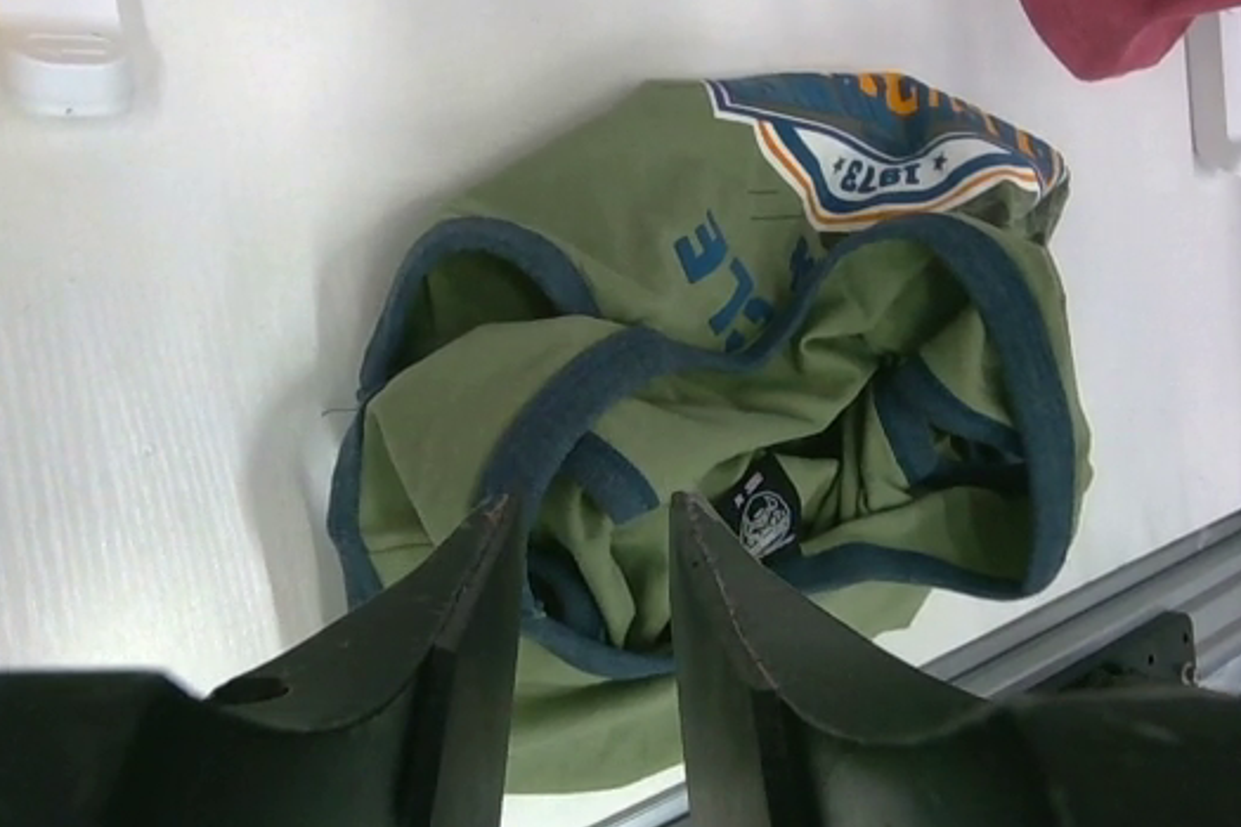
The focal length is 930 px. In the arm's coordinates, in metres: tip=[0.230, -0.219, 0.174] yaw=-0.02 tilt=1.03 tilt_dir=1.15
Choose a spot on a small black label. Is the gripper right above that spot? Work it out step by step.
Small black label: at (759, 506)
Spot straight below the gripper: (358, 479)
Offset right in the image ≈ 0.125 m
Offset up in the image ≈ -0.011 m
Image right, in the arm's axes = (cos(yaw), sin(yaw)) = (cos(-0.02), sin(-0.02)) = (1.000, -0.020)
Image up, in the arm's axes = (-sin(yaw), cos(yaw)) = (0.020, 1.000)
Move = offset right × image right + offset up × image up = 0.125 × (1.000, -0.020) + (-0.011) × (0.020, 1.000) = (0.125, -0.013) m
Goal = tip + move = (0.230, -0.219) + (0.125, -0.013) = (0.355, -0.232) m
Distance to move = √(0.125² + (-0.013)²) = 0.126 m
Lined up (within 0.02 m)? 0.126 ≥ 0.02, so no
